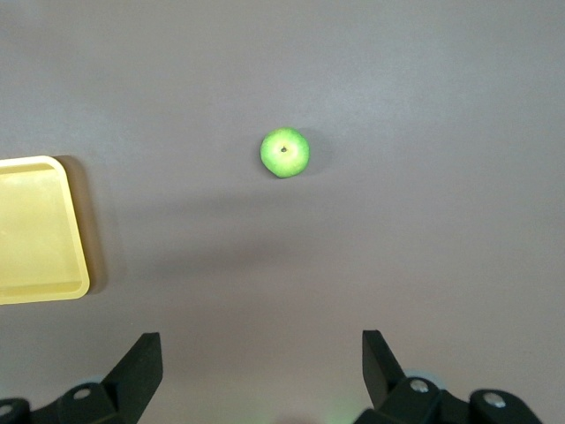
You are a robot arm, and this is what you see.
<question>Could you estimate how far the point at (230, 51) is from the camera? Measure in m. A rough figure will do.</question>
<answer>Looks like 0.55 metres.</answer>
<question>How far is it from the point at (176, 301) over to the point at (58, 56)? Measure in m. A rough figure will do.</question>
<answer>That's roughly 0.48 metres.</answer>
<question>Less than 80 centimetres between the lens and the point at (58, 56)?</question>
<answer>yep</answer>
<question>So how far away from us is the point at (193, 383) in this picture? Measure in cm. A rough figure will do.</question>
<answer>69 centimetres.</answer>
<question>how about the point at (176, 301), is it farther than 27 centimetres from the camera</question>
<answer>yep</answer>
